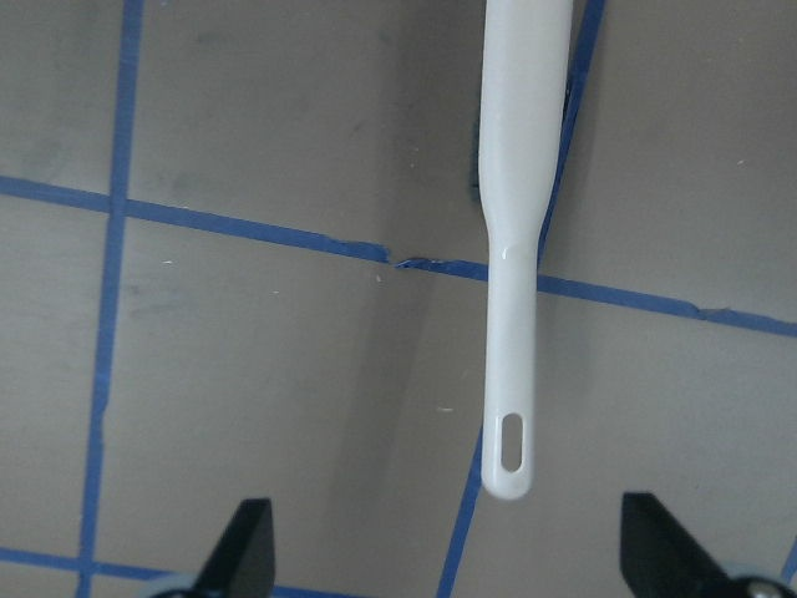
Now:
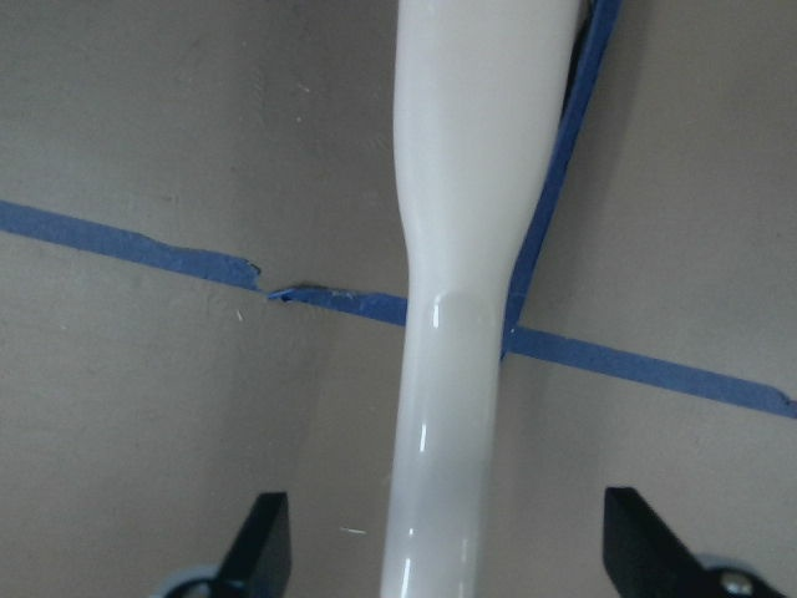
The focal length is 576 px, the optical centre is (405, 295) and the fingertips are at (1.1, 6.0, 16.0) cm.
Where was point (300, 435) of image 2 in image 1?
[413, 349]
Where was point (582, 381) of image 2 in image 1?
[576, 305]
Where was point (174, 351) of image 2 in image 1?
[341, 302]
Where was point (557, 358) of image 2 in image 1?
[561, 292]
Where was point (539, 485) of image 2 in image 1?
[555, 372]
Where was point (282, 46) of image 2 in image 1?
[403, 127]
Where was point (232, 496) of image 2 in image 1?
[372, 391]
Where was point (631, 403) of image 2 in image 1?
[606, 317]
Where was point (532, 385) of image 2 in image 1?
[547, 310]
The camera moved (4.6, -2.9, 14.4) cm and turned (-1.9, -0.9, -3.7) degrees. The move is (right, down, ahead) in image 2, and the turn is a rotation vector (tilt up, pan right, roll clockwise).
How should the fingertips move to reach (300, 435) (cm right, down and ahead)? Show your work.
In image 1: (413, 349)
Lens distortion: small
Corrected for the turn = (413, 349) rotated by (1.9, 0.9, 3.7) degrees = (419, 331)
Parallax in x = 419 - 300 = 119 px
Pixels from centre = 419 - 405 = 14 px
Depth = (focal length * move right - pixels from centre * move ahead) / parallax = (576 * 4.6 - 14 * 14.4) / 119 = (2649.6 - 201.6) / 119 = 2448 / 119 = 20.6 cm
Right of the camera = (x - centre x) * depth / focal length = (300 - 405) * 20.6 / 576 = -3.8 cm
Down from the camera = (y - centre y) * depth / focal length = (435 - 295) * 20.6 / 576 = 5.0 cm
From the fingertips = (right, down, depth) - fingertips = (-3.8, 5.0, 20.6) - (1.1, 6.0, 16.0) = (-4.9, -1.0, 4.6) cm
If I closed now, would that point be between the fingertips? no
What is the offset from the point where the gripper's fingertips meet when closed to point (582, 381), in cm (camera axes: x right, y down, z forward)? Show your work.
In image 1: (576, 305)
Lens distortion: small
Corrected for the turn = (576, 305) rotated by (1.9, 0.9, 3.7) degrees = (585, 297)
Parallax in y = 297 - 381 = -84 px
Pixels from centre = 297 - 295 = 2 px
Depth = (focal length * move down - pixels from centre * move ahead) / parallax = (576 * (-2.9) - 2 * 14.4) / (-84) = (-1670.4 - 28.8) / (-84) = -1699.2 / (-84) = 20.2 cm
Right of the camera = (x - centre x) * depth / focal length = (582 - 405) * 20.2 / 576 = 6.2 cm
Down from the camera = (y - centre y) * depth / focal length = (381 - 295) * 20.2 / 576 = 3.0 cm
From the fingertips = (right, down, depth) - fingertips = (6.2, 3.0, 20.2) - (1.1, 6.0, 16.0) = (5.1, -3.0, 4.2) cm
If I closed now, would that point be between the fingertips? no
